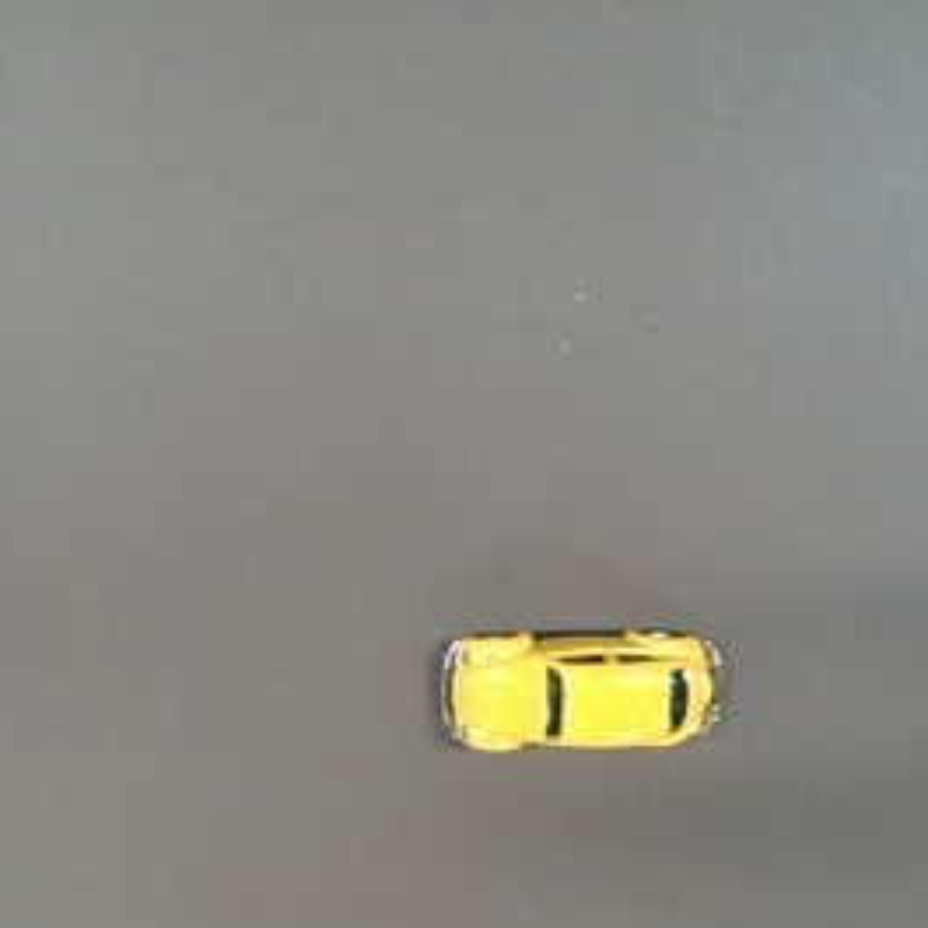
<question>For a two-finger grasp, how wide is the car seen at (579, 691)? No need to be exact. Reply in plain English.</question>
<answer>Close to 4 centimetres.</answer>
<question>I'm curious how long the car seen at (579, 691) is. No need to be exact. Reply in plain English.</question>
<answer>About 11 centimetres, I think.</answer>
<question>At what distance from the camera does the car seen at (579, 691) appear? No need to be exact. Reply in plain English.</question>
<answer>About 53 centimetres from the camera.</answer>
